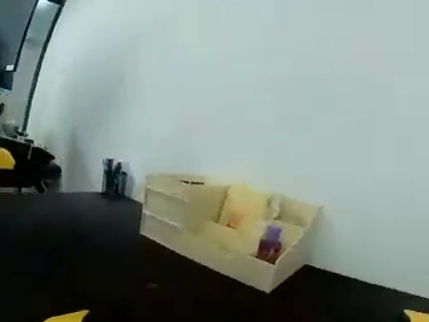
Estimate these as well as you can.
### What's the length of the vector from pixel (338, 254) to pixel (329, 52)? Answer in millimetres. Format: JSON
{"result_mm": 496}

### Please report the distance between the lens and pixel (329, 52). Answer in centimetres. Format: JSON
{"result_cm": 58.8}

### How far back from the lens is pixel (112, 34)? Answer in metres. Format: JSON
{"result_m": 1.253}

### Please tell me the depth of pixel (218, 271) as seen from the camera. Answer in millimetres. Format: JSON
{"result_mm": 469}

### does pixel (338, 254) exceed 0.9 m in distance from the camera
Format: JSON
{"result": false}

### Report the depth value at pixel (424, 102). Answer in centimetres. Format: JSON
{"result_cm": 44.4}

